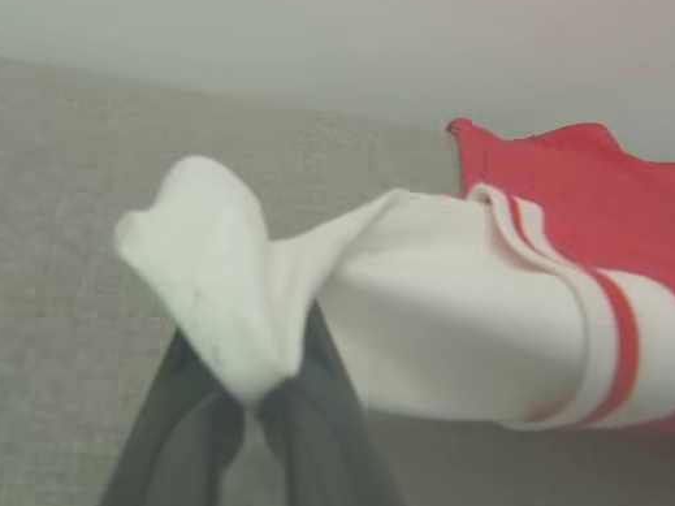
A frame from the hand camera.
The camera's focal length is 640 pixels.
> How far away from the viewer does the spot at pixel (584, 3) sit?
about 484 millimetres
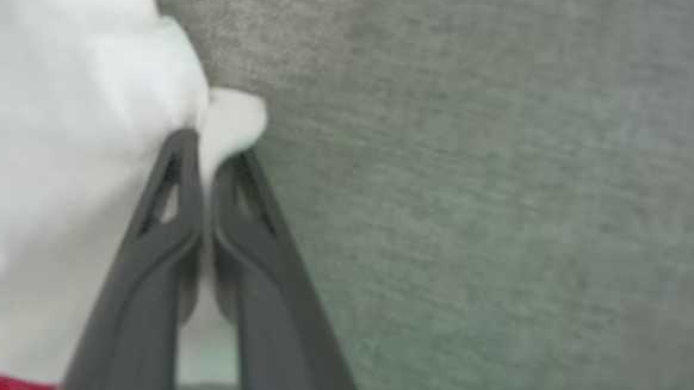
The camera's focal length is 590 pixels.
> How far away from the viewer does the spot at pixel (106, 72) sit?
about 84 millimetres
